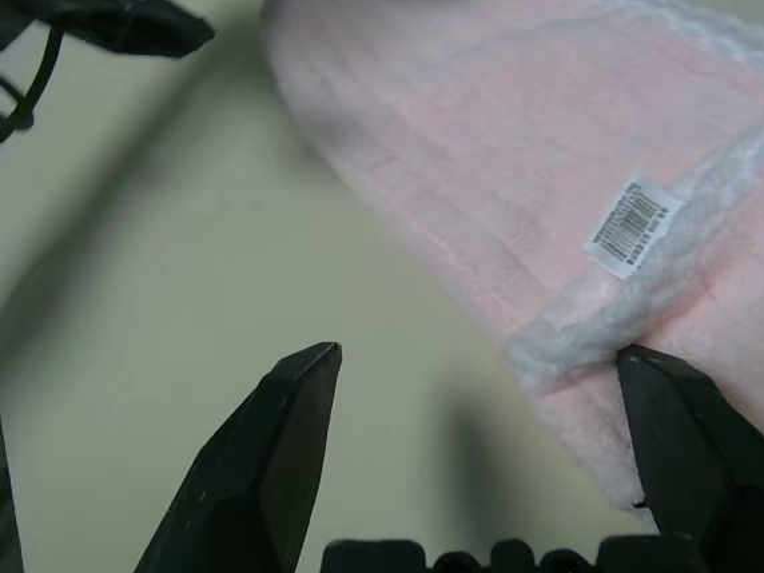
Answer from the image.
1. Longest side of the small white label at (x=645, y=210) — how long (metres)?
0.029
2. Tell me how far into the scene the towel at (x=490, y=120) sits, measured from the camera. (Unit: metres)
0.193
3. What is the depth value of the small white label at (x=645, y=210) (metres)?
0.149
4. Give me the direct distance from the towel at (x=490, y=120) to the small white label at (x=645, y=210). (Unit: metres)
0.072
